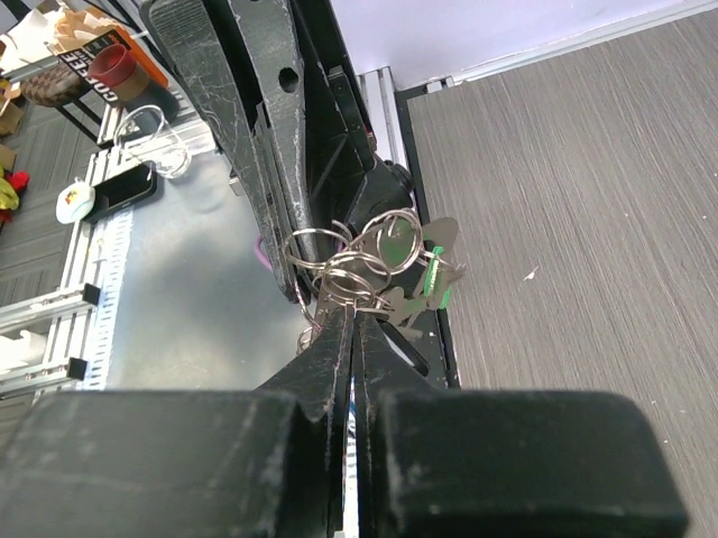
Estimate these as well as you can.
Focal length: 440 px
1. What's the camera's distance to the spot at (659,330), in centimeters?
43.0 centimeters
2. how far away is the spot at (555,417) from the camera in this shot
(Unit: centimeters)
3.3 centimeters
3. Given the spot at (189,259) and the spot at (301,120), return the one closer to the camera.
the spot at (301,120)
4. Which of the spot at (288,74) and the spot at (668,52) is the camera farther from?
the spot at (668,52)
